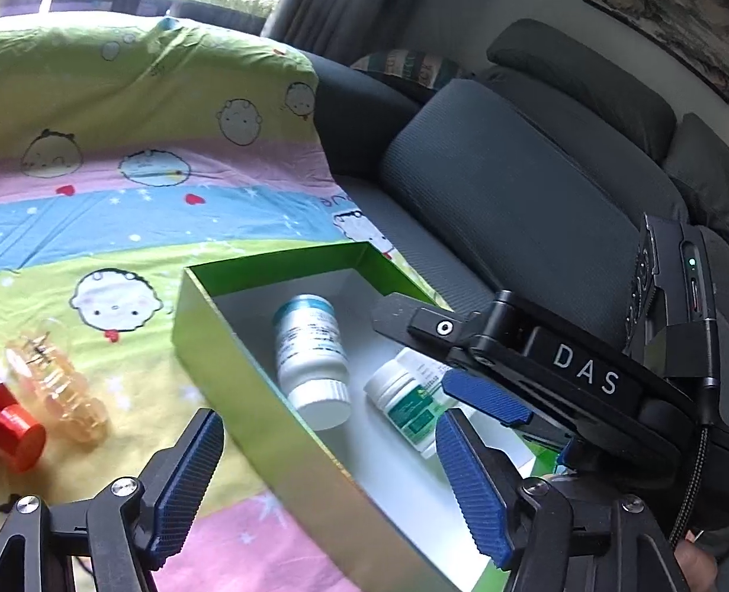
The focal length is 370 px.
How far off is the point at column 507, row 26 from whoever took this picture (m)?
0.828 metres
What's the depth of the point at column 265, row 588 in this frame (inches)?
5.9 inches
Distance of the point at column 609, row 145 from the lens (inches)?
27.5 inches
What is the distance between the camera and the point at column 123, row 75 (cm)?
37.1 centimetres
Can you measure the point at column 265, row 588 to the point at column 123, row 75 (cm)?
61.0 centimetres
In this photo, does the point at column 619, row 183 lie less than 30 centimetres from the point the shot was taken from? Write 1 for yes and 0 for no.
0
